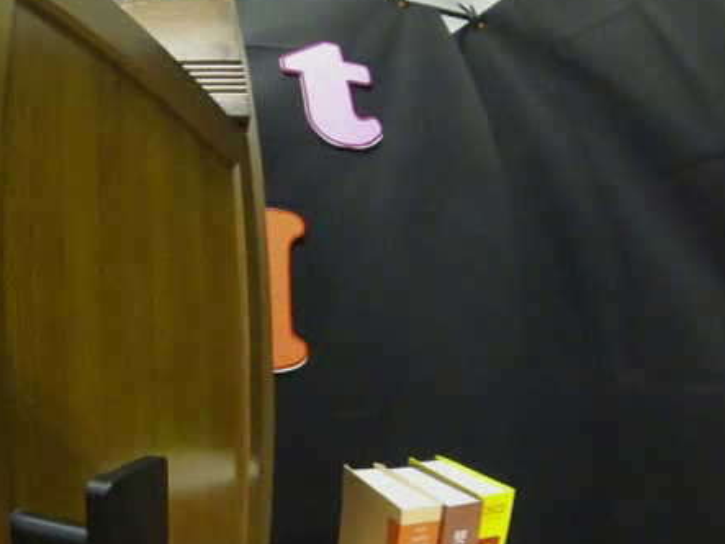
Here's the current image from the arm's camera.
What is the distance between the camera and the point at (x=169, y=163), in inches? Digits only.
10.3
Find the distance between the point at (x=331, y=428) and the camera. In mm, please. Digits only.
906
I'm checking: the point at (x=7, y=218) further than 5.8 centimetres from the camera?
Yes
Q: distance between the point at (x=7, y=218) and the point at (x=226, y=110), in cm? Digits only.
27.7
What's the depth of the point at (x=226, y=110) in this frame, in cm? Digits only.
38.4
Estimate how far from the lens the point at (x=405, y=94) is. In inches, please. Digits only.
44.4
